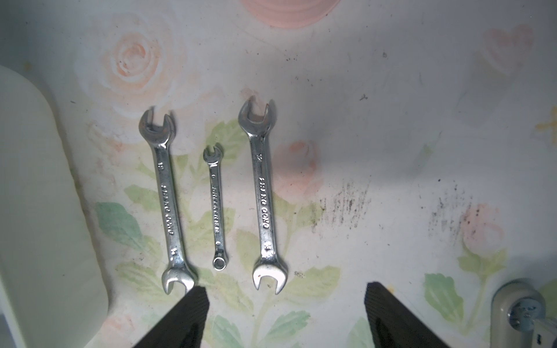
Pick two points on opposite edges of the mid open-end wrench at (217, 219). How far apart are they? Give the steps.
True size ≈ 9.4 cm
Opposite edges: (212, 154), (222, 269)
Size in pixels = √((222 − 212)² + (269 − 154)²) = 115 px
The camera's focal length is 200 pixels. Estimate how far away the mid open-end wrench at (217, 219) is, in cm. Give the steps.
Depth = focal length × true size / size in pixels = 200 × 9.4 / 115 = 16.3 cm
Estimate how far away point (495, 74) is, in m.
0.146
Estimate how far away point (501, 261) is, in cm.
16.3
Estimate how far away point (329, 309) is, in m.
0.174
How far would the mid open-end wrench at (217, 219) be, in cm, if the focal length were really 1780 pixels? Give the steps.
Depth = focal length × true size / size in pixels = 1780 × 9.4 / 115 = 145.5 cm
